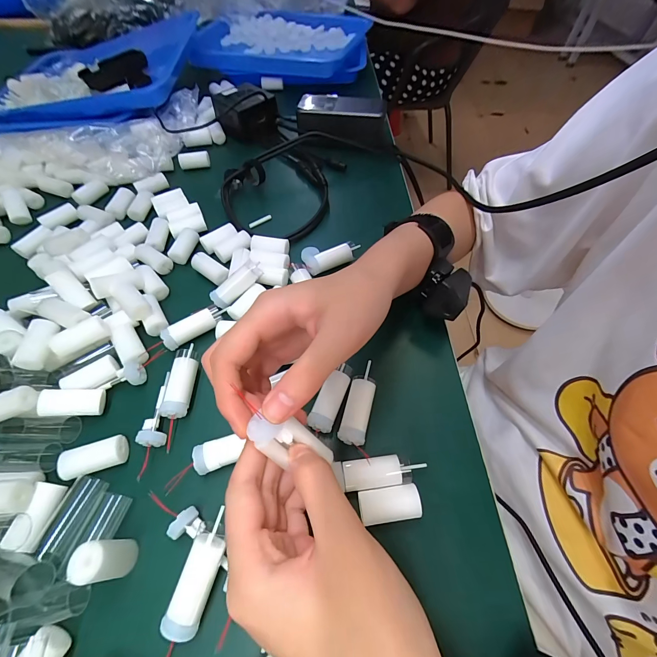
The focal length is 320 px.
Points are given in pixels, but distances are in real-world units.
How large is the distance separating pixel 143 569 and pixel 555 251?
1.315 feet

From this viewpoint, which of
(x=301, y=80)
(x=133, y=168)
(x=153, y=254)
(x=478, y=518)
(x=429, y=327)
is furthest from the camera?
(x=301, y=80)

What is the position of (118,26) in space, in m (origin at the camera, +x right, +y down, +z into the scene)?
(-0.453, -0.651, 0.681)

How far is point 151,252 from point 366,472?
1.046 feet

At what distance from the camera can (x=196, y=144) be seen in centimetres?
50.2

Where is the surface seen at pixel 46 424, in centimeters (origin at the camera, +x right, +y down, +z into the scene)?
(-22.7, 7.7, 25.4)

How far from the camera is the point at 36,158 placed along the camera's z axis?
17.53 inches

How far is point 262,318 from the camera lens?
6.70 inches

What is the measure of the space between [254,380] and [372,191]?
371 millimetres

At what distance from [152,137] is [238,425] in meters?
0.495

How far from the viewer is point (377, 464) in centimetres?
22.8

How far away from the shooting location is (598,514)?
26.9cm

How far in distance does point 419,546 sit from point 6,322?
39.5 cm

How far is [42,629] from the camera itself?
18.3cm

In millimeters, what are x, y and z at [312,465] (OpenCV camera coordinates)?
(-7, 62, 144)

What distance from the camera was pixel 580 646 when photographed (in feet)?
0.956

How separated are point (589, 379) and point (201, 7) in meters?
1.091

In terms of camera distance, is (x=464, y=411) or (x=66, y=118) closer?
(x=464, y=411)

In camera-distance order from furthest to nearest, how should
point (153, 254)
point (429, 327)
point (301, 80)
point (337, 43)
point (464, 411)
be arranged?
point (337, 43) → point (301, 80) → point (153, 254) → point (429, 327) → point (464, 411)

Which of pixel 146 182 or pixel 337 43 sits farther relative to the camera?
pixel 337 43

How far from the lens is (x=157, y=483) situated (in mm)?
235

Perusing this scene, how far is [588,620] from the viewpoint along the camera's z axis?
0.925 ft
